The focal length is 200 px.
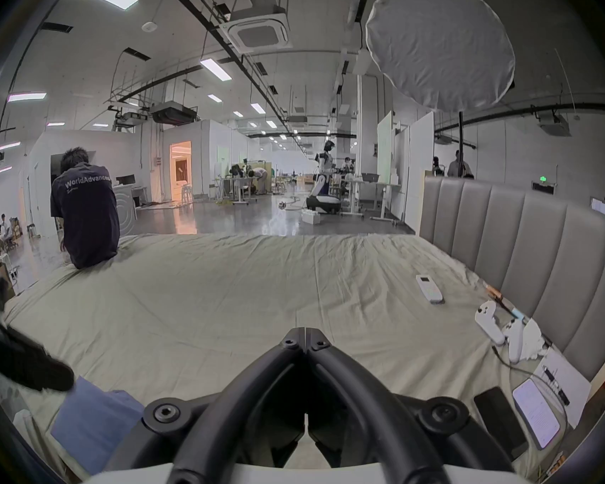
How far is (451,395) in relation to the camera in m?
0.21

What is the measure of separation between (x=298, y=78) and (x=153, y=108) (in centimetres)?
506.4

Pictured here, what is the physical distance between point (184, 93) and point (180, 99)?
0.786ft

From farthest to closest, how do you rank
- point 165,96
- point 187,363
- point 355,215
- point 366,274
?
1. point 165,96
2. point 355,215
3. point 366,274
4. point 187,363

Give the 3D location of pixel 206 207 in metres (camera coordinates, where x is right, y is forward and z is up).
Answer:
(-2.639, 5.132, 0.943)

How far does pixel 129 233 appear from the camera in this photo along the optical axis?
87.70 inches

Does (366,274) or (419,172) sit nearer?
(366,274)

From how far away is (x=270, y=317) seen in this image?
438mm

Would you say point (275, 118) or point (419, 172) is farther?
point (275, 118)

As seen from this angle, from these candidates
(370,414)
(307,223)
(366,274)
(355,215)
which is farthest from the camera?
(355,215)

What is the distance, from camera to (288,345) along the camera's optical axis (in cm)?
8.6

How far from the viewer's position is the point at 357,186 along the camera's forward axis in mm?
4699

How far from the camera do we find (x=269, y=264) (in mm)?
714

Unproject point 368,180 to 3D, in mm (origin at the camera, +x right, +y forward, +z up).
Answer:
(1273, 3649, 1198)

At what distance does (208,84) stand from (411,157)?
22.807 feet

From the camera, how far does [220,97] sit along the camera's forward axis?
231.47 inches

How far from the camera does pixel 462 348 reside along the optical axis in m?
0.30

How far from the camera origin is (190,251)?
82.4 centimetres

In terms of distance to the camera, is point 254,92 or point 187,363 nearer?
point 187,363

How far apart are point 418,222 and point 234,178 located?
6197 millimetres

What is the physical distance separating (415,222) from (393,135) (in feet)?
6.44

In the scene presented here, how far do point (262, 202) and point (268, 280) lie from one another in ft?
17.60

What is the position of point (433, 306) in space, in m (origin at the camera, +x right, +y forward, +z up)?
(0.348, 0.445, -0.173)
